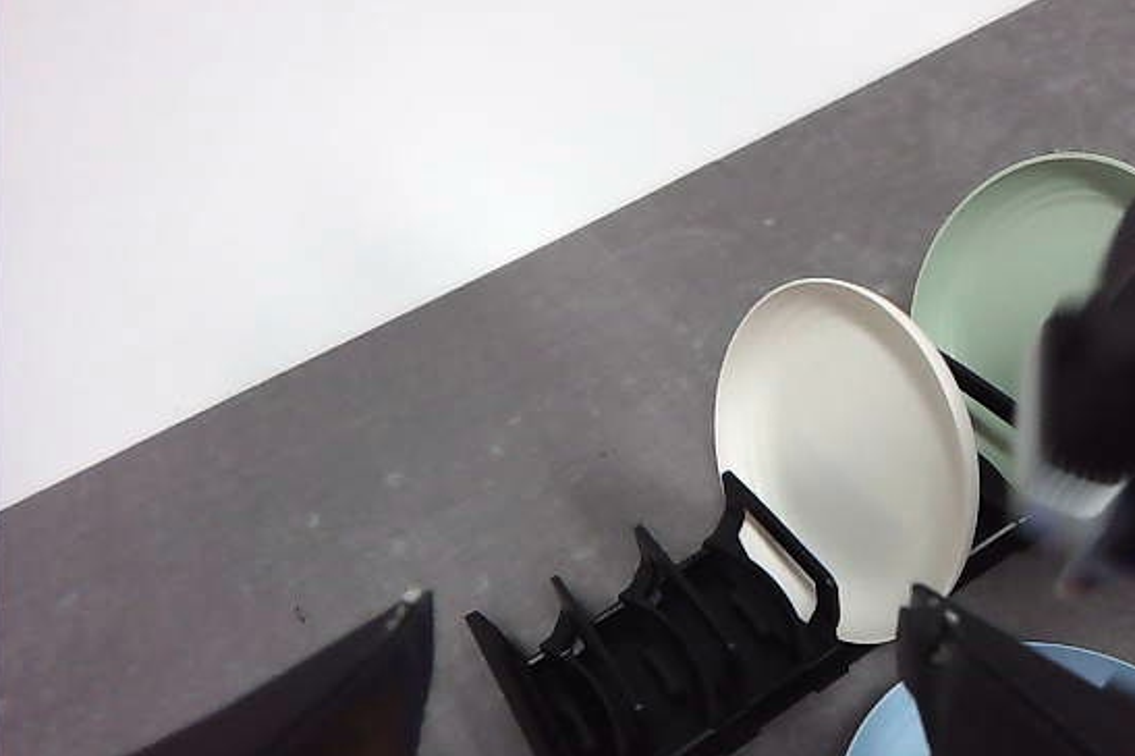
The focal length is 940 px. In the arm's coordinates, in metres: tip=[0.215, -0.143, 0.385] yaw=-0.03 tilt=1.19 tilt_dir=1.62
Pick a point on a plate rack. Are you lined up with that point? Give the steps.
Plate rack: pixel (654, 680)
Where the gripper would land, going straight down: below the picture
Gap right in the picture ≈ -0.084 m
Gap up in the picture ≈ 0.226 m
Picture right, in the arm's axes = (cos(yaw), sin(yaw)) = (cos(-0.03), sin(-0.03)) = (1.000, -0.030)
Picture up, in the arm's axes = (-sin(yaw), cos(yaw)) = (0.030, 1.000)
Move = gap right · picture right + gap up · picture up = -0.084 · (1.000, -0.030) + 0.226 · (0.030, 1.000) = (-0.077, 0.229) m
Target = tip + move = (0.215, -0.143) + (-0.077, 0.229) = (0.138, 0.086) m
Length of the move = √((-0.077)² + 0.229²) = 0.242 m
Lined up (within 0.02 m)? 0.242 ≥ 0.02, so no
